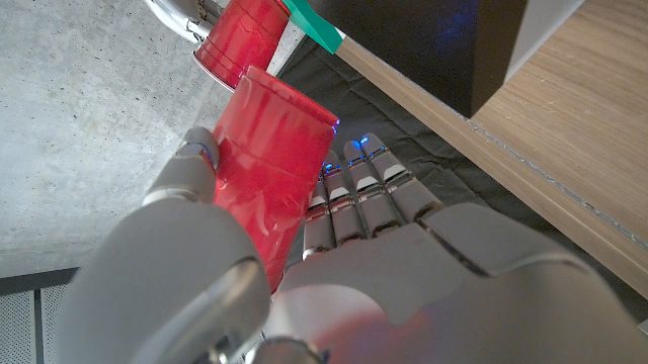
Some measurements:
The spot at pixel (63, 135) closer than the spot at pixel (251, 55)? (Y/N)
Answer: N
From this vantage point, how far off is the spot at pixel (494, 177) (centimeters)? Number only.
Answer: 57.3
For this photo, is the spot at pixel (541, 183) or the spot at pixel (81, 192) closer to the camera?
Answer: spot at pixel (541, 183)
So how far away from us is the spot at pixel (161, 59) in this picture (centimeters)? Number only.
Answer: 81.9
